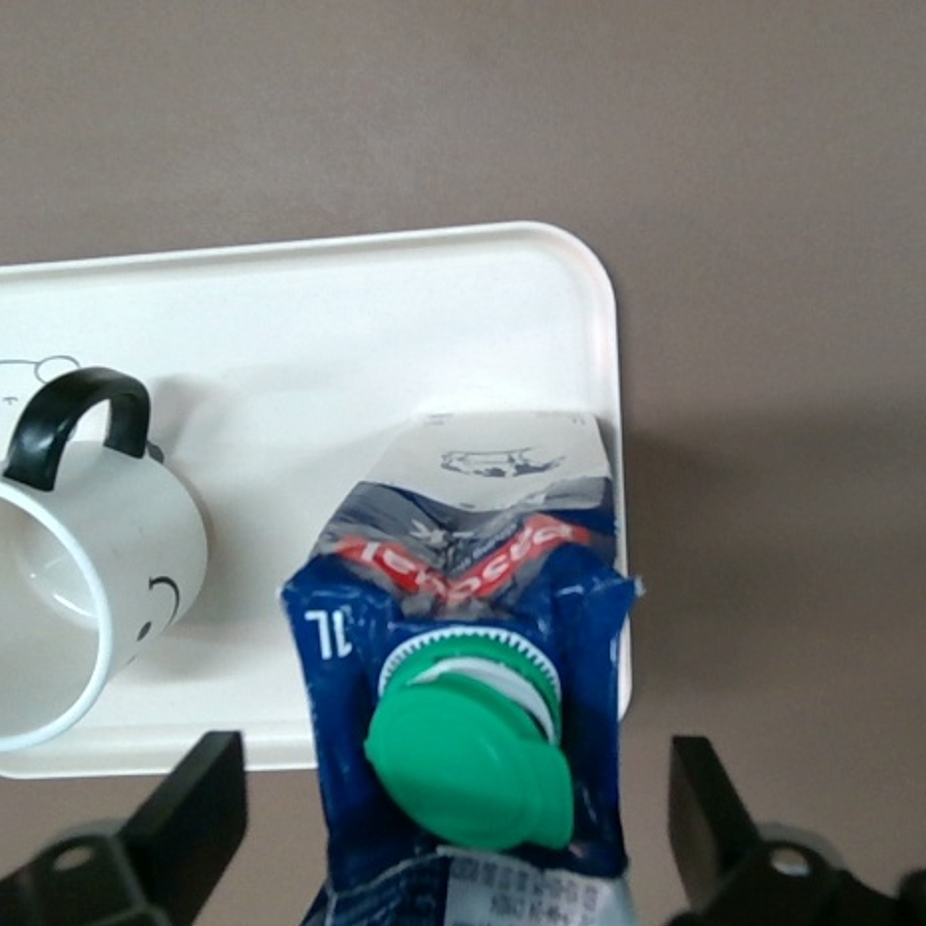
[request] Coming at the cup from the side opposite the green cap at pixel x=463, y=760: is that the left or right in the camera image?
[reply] left
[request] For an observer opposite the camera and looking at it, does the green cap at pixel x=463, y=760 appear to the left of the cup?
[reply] yes
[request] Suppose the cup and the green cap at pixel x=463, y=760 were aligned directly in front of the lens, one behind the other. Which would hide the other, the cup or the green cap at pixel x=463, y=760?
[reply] the green cap
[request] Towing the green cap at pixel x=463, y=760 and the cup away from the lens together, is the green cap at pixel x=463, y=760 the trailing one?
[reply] yes
